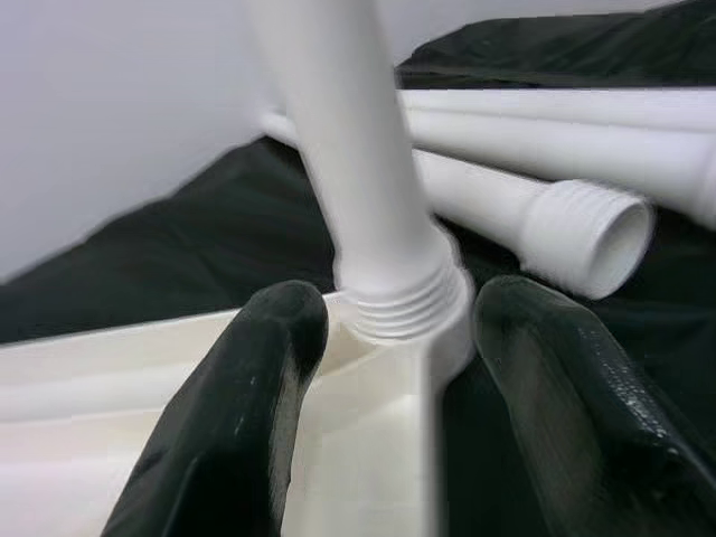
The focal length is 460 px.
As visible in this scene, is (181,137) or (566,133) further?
(181,137)

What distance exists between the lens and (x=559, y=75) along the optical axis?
386mm

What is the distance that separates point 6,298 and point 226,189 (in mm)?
206

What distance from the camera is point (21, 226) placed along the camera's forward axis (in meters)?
0.410

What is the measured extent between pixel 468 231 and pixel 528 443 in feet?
0.605

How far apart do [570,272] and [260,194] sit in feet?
0.856

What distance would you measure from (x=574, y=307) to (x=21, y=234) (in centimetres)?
48.4

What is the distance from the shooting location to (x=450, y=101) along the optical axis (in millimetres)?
356

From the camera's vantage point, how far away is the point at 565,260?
19.4 cm

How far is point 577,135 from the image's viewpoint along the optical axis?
257 mm

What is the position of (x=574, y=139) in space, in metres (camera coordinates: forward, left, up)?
(0.255, -0.120, 0.072)

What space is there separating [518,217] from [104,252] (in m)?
0.345

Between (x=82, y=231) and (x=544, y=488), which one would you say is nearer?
(x=544, y=488)

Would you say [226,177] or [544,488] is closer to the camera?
[544,488]

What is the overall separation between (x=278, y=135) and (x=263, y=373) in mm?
420

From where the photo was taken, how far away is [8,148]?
384mm

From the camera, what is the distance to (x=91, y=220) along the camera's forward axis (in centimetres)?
43.6

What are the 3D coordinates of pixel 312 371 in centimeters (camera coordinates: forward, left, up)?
(9.4, 1.0, -2.2)

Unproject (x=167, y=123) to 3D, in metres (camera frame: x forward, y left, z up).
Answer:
(0.438, 0.189, 0.140)

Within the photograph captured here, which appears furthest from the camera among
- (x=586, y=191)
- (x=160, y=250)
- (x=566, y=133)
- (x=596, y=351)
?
(x=160, y=250)

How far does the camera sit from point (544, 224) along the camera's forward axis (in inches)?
7.64

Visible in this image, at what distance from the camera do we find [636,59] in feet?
1.187

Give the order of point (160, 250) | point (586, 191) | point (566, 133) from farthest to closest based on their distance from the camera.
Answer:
point (160, 250), point (566, 133), point (586, 191)
